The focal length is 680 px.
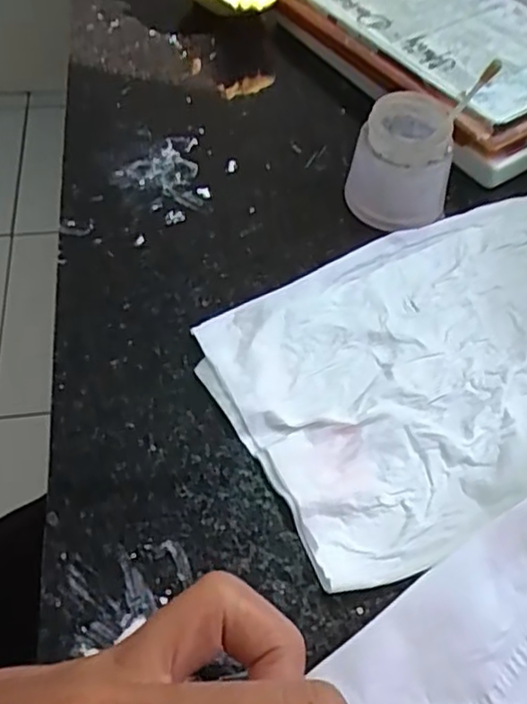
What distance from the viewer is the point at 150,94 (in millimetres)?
309

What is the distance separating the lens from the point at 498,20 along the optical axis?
31.8 centimetres

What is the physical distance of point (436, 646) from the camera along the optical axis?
0.16 m

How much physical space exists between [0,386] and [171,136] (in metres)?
1.53

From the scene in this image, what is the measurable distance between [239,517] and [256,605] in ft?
0.14

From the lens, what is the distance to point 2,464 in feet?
3.85

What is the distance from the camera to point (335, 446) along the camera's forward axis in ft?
0.69

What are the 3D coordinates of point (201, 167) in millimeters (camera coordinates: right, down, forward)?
(-26, -77, 287)

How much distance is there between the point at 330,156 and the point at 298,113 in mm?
32

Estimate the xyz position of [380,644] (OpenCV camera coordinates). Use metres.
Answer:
(0.027, 0.068, 0.158)

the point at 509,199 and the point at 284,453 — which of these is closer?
the point at 284,453

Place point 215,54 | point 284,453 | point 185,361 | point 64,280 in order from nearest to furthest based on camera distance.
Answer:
point 284,453 → point 185,361 → point 64,280 → point 215,54

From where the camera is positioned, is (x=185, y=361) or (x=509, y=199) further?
(x=509, y=199)

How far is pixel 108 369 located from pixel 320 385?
0.07 metres

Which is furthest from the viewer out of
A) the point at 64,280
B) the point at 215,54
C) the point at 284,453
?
the point at 215,54

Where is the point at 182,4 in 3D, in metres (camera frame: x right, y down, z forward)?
(-0.043, -0.183, 0.360)

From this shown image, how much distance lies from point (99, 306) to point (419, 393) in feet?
0.38

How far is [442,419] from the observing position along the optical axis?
0.22 meters

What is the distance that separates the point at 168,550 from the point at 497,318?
139 millimetres

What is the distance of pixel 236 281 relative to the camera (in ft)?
0.81

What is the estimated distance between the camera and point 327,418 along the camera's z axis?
21.4 centimetres

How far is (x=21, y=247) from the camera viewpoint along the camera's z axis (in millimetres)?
1409

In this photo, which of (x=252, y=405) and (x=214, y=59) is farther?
(x=214, y=59)
